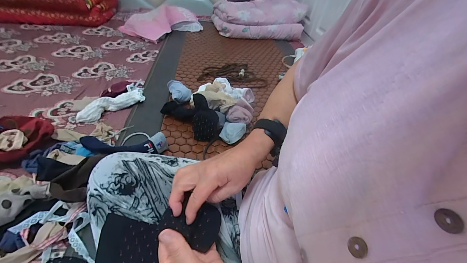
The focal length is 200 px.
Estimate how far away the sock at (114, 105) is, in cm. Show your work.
Edges: (75, 119), (143, 90)
Real size ≈ 25.0 cm
Size in pixels = √((143 − 75)² + (119 − 90)²) = 74 px
Distance from the camera = focal length × real size / size in pixels = 200 × 25.0 / 74 = 67.6 cm
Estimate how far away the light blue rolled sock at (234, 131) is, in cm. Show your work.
Edges: (220, 133), (245, 133)
Real size ≈ 7.9 cm
Size in pixels = 245 − 220 = 25 px
Distance from the camera = focal length × real size / size in pixels = 200 × 7.9 / 25 = 63.2 cm
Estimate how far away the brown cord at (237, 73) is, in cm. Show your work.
Edges: (201, 72), (267, 81)
Real size ≈ 31.8 cm
Size in pixels = √((267 − 201)² + (81 − 72)²) = 67 px
Distance from the camera = focal length × real size / size in pixels = 200 × 31.8 / 67 = 94.9 cm
